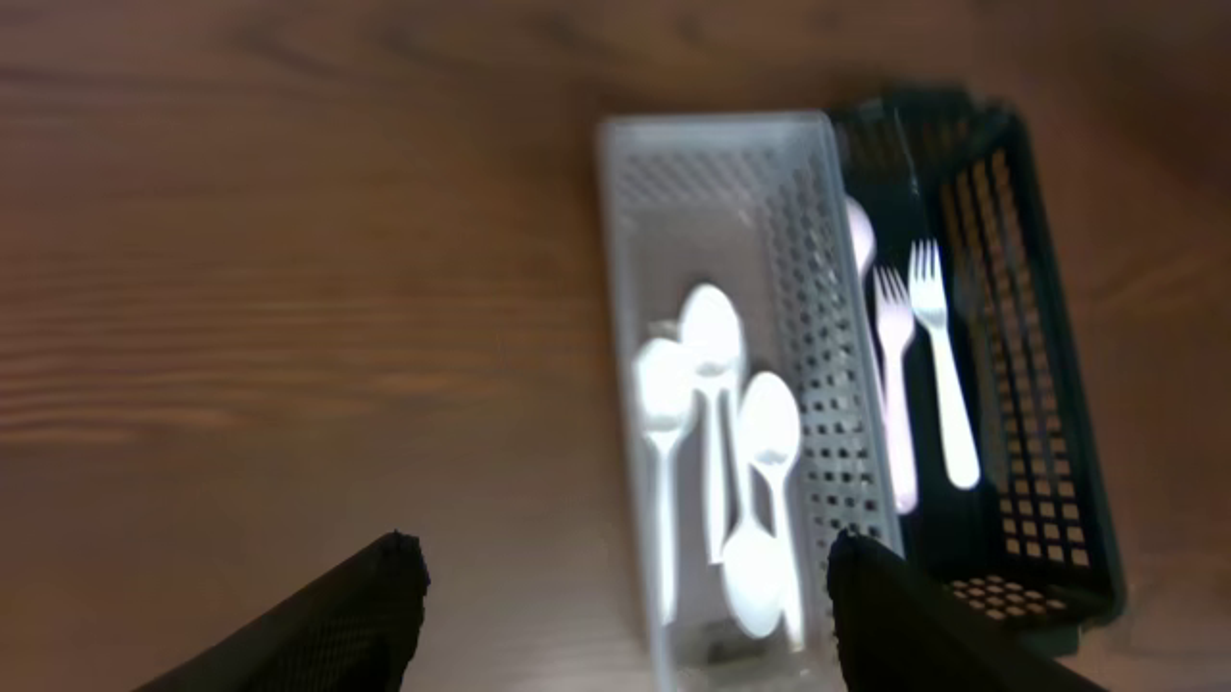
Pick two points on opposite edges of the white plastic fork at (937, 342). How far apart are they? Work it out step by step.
Actual size: about 16.4 cm
Edge pixels: (918, 242), (965, 489)
Size in the image = sqrt((965 - 918)^2 + (489 - 242)^2) = 251 px
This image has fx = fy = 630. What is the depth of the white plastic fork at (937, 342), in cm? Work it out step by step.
Distance from the camera = focal length * actual size / size in the image = 630 * 16.4 / 251 = 41.2 cm
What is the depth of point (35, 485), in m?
0.343
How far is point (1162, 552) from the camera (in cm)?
42.0
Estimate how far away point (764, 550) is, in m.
0.379
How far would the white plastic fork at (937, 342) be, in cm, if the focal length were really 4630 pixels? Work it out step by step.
Distance from the camera = focal length * actual size / size in the image = 4630 * 16.4 / 251 = 302.5 cm
